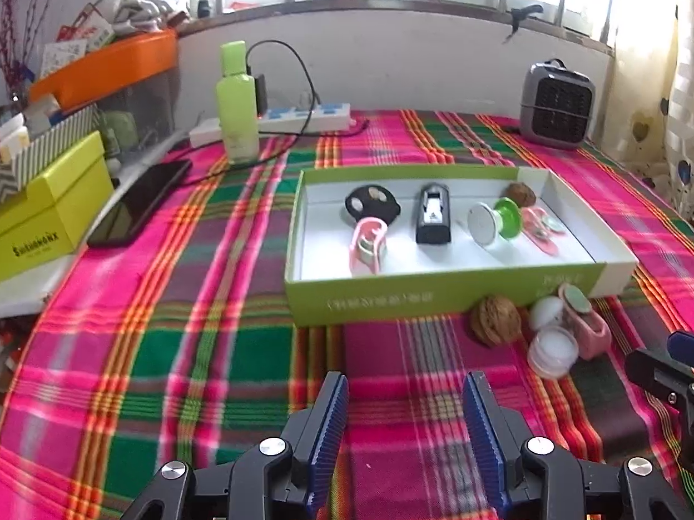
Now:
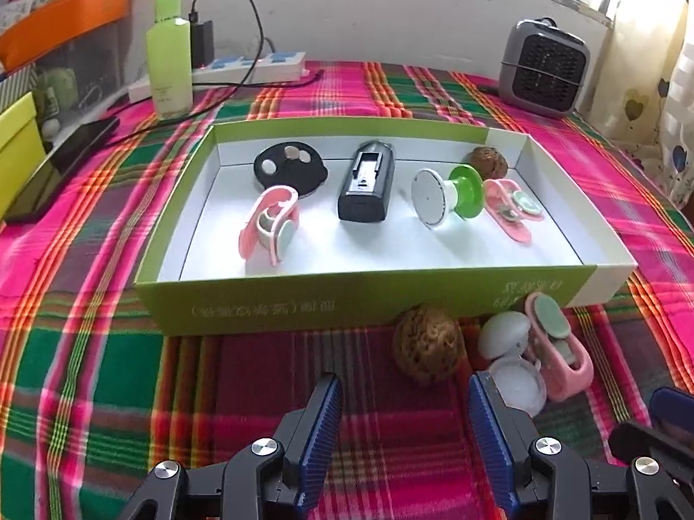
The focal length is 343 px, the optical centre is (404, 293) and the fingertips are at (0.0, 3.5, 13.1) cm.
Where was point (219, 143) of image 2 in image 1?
[307, 185]
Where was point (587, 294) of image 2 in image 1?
[603, 287]
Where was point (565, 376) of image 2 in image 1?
[590, 340]
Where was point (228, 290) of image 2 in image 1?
[356, 286]
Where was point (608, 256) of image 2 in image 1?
[616, 257]
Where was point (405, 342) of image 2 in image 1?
[482, 317]
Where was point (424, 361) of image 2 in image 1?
[497, 328]
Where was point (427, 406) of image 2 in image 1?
[499, 362]
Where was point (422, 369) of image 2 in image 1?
[496, 334]
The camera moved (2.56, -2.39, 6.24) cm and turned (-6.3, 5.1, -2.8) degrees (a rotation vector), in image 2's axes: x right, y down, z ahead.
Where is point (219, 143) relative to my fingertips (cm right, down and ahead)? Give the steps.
Match in image 1: (307, 185)
Lens distortion: too large to triangulate
Depth by eye ~ 19.6 cm
Right of the camera ~ -12.8 cm
Down from the camera ~ -10.4 cm
Offset = (right, down, depth) - fingertips = (-12.8, -10.4, 19.6) - (0.0, 3.5, 13.1) = (-12.8, -13.9, 6.5) cm
Between the fingers? no
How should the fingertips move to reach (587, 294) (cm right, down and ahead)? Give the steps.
Match in image 1: (603, 287)
Lens distortion: significant, but it mostly cancels in the depth
With the camera's turn undone = (603, 287) rotated by (6.3, -5.1, 2.8) degrees = (566, 259)
Parallax in y = 259 - 294 = -35 px
Pixels from centre = 259 - 293 = -34 px
Depth = (focal length * move down - pixels from centre * move ahead) / parallax = (343 * (-2.39) - (-34) * 6.24) / (-35) = (-819.77 - (-212.16)) / (-35) = -607.61 / (-35) = 17.4 cm
Right of the camera ~ 10.3 cm
Down from the camera ~ 0.1 cm
Offset = (right, down, depth) - fingertips = (10.3, 0.1, 17.4) - (0.0, 3.5, 13.1) = (10.3, -3.4, 4.3) cm
Between the fingers? no
